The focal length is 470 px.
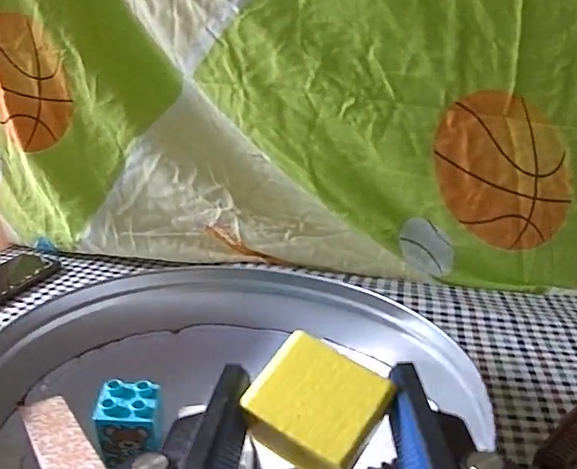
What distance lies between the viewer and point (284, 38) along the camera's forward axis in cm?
39.4

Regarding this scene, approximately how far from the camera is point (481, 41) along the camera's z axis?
368 mm

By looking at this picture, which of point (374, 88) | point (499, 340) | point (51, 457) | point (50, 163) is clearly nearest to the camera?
point (51, 457)

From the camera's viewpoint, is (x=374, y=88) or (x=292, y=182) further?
(x=292, y=182)

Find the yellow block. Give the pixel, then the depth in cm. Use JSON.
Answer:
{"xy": [320, 416], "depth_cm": 9.7}

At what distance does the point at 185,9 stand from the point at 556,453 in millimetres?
466

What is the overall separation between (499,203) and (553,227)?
0.070 metres

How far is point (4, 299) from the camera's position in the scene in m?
0.388

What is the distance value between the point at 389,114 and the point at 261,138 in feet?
0.407

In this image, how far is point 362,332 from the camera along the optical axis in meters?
0.305

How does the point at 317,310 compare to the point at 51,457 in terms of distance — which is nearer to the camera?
the point at 51,457

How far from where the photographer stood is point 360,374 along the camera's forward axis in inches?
4.06

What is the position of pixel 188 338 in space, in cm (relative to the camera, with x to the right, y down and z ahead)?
(-7.4, 7.5, 32.5)

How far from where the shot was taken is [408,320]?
272mm

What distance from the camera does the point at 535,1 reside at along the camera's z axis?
346mm

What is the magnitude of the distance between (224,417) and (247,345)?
236mm

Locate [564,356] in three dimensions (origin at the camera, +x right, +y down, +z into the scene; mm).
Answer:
(236, 103, 335)

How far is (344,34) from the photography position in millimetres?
387
